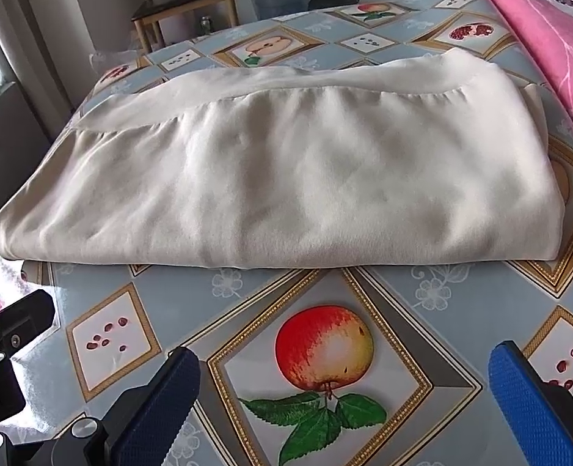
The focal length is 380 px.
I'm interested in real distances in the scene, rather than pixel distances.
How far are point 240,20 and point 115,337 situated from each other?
1.904 meters

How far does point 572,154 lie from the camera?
0.785ft

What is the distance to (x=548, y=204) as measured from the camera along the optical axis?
0.646 ft

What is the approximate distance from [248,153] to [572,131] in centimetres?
29.0

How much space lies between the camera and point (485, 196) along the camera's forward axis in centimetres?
22.6

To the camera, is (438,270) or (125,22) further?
(125,22)

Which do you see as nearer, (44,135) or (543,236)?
(543,236)

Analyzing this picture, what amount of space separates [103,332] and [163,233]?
0.082m

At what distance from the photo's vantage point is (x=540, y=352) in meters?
0.166

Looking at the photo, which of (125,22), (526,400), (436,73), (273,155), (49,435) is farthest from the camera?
(125,22)

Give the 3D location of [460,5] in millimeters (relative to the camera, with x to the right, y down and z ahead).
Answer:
(264, -375, 478)

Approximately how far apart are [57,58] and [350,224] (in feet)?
6.194

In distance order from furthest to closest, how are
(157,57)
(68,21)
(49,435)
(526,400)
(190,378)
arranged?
(68,21) → (157,57) → (49,435) → (190,378) → (526,400)

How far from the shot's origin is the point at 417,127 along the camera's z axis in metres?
0.286

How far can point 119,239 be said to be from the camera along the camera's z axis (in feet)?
0.868

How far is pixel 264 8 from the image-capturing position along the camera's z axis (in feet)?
5.229

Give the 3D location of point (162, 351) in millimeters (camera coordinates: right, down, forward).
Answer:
(-79, 73, 219)

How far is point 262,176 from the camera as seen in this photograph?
10.75 inches

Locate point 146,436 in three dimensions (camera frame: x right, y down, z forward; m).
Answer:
(-0.036, 0.049, 0.078)

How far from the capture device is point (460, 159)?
10.04 inches

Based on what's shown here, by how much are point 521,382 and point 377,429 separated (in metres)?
0.110

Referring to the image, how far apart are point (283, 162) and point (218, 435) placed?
0.192 meters
